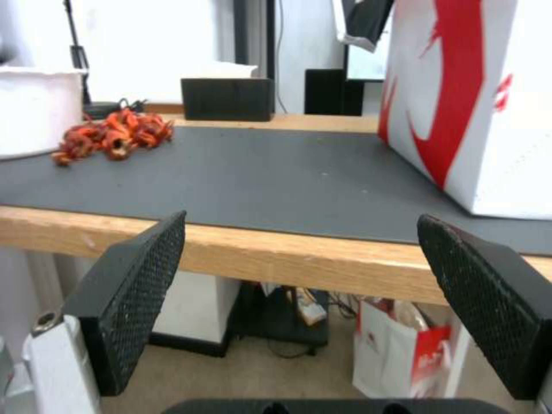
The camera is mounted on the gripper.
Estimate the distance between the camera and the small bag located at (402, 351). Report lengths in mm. about 884 mm
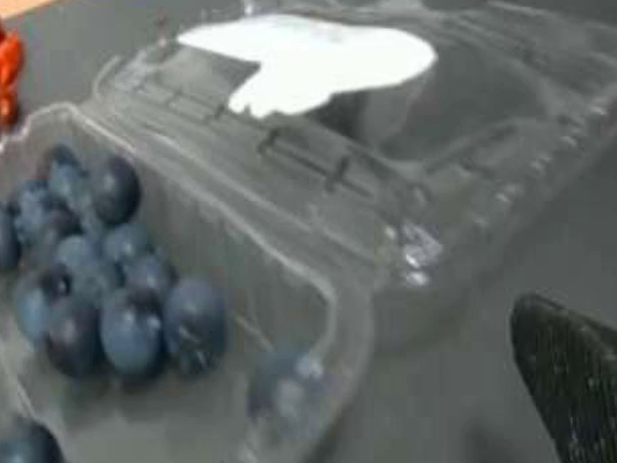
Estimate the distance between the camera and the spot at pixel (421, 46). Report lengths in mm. about 234 mm
